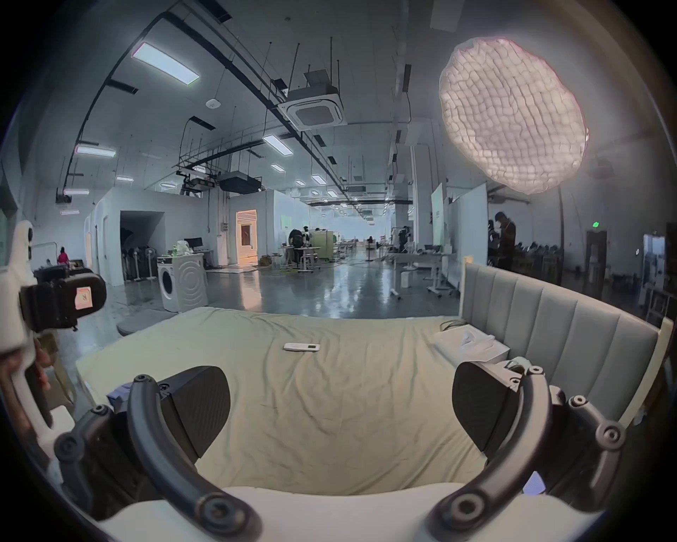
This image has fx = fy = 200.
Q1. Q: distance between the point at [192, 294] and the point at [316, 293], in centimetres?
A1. About 221.5 cm.

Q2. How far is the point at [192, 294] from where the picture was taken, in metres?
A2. About 2.456 m.

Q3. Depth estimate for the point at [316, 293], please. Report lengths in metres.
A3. About 3.819 m.

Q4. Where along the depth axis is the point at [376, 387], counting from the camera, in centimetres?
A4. About 59.7 cm.

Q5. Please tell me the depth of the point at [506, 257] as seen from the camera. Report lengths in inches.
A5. About 121.3 in.

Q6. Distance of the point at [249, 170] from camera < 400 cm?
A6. No.

